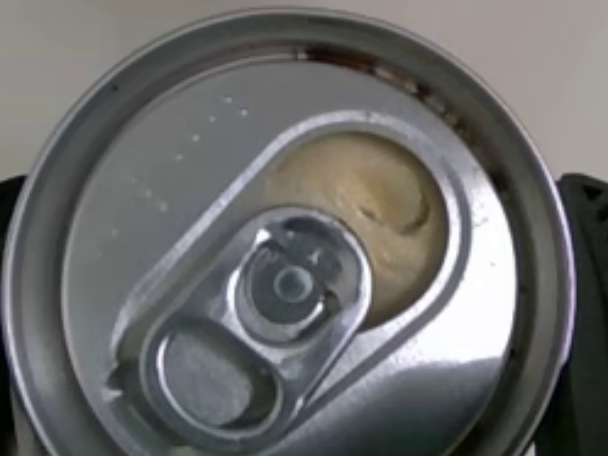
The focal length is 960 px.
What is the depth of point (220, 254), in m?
0.10
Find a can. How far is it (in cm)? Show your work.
Position in the image: (286, 267)
Edge pixels: (3, 293), (572, 293)
Apparent span = 572 - 3 = 569 px
Actual span ≈ 5.8 cm
Distance from the camera = focal length × actual span / apparent span = 960 × 5.8 / 569 = 9.8 cm
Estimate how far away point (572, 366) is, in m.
0.09
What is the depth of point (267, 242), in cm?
9.8
